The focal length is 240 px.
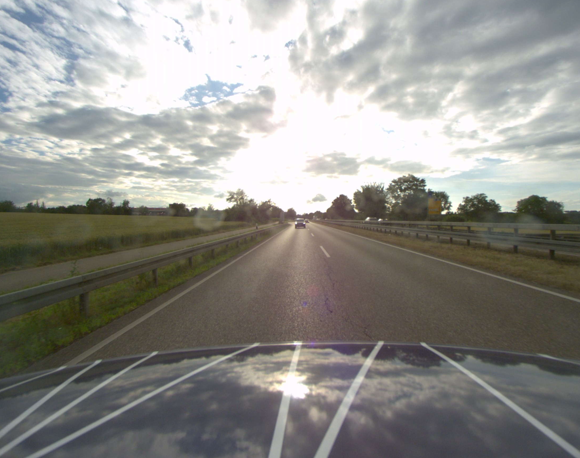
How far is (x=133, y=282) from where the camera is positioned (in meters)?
5.29

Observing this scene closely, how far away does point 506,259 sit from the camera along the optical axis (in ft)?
26.1

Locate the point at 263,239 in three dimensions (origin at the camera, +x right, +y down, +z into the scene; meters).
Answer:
(-2.09, 0.85, 19.64)

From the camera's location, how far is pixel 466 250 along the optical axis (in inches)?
417

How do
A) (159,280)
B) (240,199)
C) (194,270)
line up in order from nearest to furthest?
(159,280), (194,270), (240,199)

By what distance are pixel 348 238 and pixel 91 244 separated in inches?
668

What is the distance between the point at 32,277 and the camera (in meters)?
9.85

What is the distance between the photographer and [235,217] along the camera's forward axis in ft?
204

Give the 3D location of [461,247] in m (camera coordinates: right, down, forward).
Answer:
(9.05, 0.94, 12.31)

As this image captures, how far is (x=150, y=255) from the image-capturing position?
15249 millimetres

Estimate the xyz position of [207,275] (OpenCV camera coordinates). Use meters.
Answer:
(-2.52, 1.42, 7.64)

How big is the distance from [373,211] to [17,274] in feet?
212

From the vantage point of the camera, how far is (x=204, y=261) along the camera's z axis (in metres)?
9.57

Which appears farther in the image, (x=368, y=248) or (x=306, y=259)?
(x=368, y=248)

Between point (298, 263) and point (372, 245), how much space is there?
636 cm

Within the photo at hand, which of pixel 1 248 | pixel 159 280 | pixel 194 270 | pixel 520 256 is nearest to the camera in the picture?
pixel 159 280

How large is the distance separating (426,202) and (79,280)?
44336 millimetres

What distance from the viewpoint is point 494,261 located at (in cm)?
769

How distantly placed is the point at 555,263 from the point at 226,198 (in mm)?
77530

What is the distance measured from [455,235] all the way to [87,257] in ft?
63.9

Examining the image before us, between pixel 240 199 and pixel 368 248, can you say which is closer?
pixel 368 248

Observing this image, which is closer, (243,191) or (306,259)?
(306,259)

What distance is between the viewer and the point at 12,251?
11.1 meters
